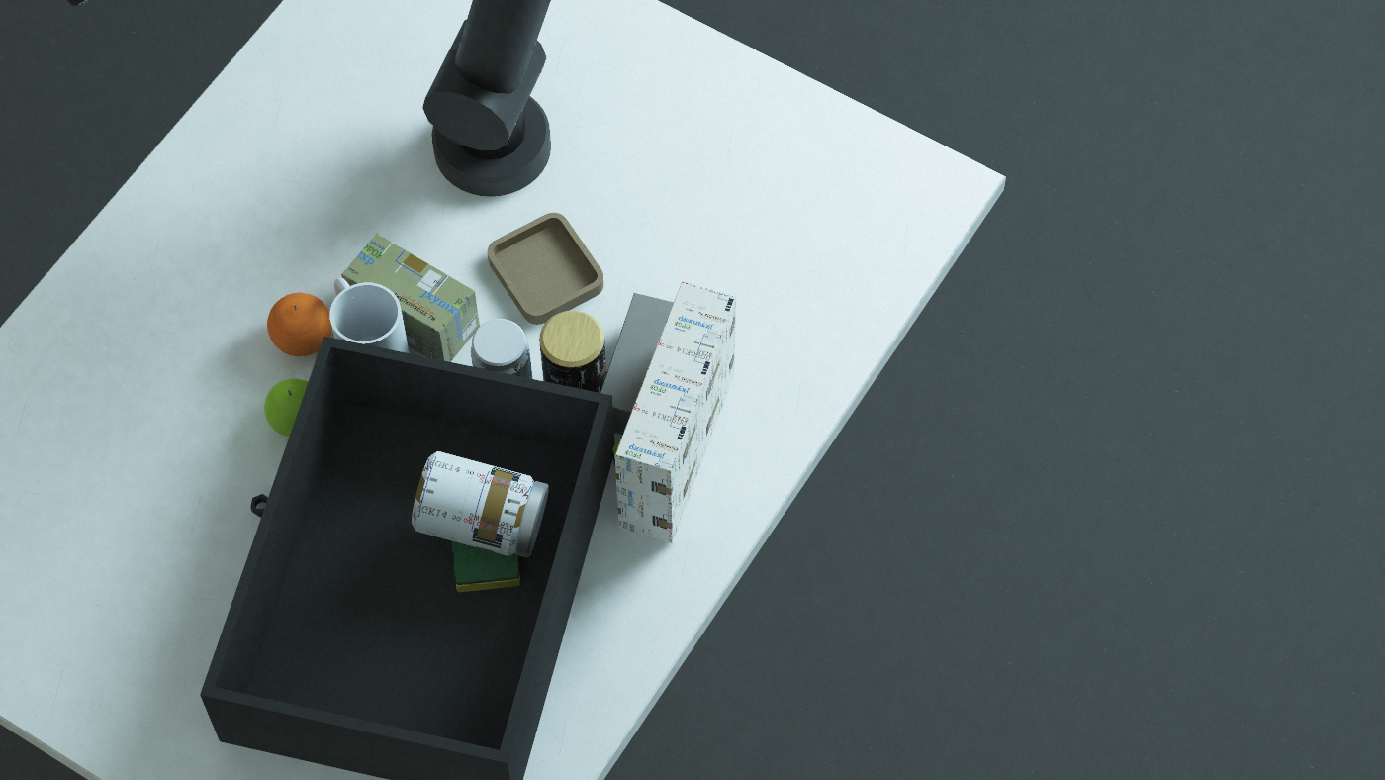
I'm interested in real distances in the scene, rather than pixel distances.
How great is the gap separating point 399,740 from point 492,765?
0.090m

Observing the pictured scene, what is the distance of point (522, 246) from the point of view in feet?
9.617

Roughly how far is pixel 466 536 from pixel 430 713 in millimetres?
178

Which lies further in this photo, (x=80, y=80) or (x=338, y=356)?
(x=80, y=80)

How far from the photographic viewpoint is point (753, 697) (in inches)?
144.01

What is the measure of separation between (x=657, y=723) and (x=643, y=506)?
3.243ft

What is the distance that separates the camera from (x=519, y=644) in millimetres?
2707

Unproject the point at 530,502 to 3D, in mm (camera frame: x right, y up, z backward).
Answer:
(-159, -110, -2670)

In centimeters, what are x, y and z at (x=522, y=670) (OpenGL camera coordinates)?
(-16.0, -26.5, -256.7)

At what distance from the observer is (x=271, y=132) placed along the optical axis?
300.7cm

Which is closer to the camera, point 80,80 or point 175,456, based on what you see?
point 175,456

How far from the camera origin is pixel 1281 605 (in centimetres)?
372.2

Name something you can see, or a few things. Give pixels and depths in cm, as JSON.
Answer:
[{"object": "jar", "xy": [479, 505], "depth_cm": 266.4}]

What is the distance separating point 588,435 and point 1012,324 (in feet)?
4.277

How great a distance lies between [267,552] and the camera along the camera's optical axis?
265.3cm

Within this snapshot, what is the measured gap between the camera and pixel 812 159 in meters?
2.988

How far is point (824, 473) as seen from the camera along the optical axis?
382.0cm

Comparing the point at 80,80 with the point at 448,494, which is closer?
the point at 448,494
